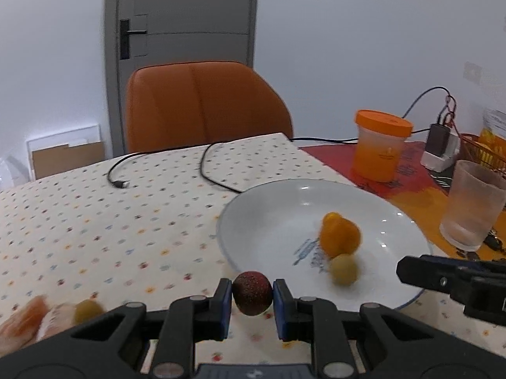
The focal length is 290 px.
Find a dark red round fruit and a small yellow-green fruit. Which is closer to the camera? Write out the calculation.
Dark red round fruit: at (252, 293), depth ≈ 13.7 cm
Small yellow-green fruit: at (344, 270), depth ≈ 23.6 cm
Comparison: 13.7 < 23.6
Answer: dark red round fruit
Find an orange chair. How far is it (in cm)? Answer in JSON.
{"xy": [203, 105], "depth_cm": 68.4}
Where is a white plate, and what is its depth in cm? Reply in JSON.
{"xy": [269, 206], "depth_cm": 32.1}
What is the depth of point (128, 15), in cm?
116.7
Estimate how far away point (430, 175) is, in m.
0.519
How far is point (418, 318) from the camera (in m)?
0.219
